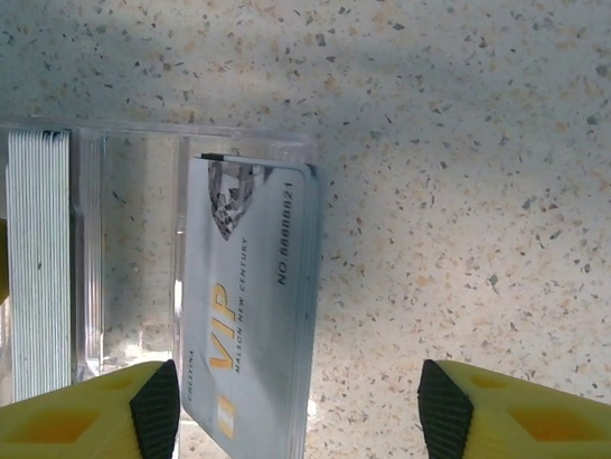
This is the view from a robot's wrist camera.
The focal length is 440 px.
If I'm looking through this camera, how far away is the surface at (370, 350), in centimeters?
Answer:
17.9 cm
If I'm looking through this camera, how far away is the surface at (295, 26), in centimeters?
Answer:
15.9 cm
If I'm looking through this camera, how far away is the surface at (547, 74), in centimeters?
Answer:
15.8 cm
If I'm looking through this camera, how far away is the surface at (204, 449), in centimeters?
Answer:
19.0 cm
